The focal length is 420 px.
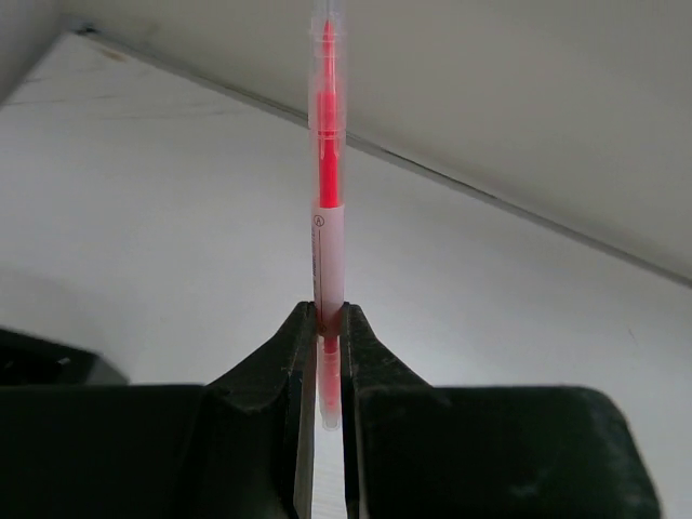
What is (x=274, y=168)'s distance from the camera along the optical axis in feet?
1.720

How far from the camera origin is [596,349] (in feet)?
1.850

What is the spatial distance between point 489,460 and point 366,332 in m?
0.082

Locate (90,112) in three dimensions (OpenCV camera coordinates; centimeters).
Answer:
(-29.6, -17.5, 47.9)

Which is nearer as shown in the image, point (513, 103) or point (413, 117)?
point (513, 103)

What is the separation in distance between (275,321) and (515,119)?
1.218ft

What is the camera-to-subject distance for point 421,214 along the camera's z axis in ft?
1.850

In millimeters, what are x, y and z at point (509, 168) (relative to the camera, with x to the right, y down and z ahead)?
(221, -134, 580)

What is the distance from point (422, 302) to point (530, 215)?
0.804 ft

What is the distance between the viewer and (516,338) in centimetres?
53.3

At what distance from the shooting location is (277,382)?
0.080 meters

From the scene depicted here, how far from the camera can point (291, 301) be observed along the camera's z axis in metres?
0.465

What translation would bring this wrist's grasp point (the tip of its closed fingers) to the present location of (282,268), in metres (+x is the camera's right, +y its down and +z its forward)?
(-0.069, -0.013, 0.327)

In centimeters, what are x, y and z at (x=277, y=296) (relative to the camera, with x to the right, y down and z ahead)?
(-7.8, 3.4, 46.2)

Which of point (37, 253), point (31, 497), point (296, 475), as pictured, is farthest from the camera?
point (37, 253)

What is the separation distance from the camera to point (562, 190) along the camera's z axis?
1.941 ft

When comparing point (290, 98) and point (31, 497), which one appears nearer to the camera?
point (31, 497)

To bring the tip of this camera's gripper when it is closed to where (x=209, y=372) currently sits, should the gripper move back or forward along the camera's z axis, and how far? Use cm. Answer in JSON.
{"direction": "forward", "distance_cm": 26.2}

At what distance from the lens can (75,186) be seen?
44.2 cm

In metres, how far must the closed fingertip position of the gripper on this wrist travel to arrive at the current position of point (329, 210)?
0.043

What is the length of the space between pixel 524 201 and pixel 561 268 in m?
0.111

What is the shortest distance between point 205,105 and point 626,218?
602mm

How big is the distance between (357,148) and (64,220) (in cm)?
35.6

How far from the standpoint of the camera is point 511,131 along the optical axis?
525 mm

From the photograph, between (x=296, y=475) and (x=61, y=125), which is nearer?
(x=296, y=475)

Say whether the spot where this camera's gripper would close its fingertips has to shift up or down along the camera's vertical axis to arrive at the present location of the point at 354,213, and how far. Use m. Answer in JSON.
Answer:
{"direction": "up", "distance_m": 0.082}

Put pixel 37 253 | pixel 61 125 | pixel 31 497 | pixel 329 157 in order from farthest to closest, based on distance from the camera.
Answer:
1. pixel 61 125
2. pixel 37 253
3. pixel 329 157
4. pixel 31 497
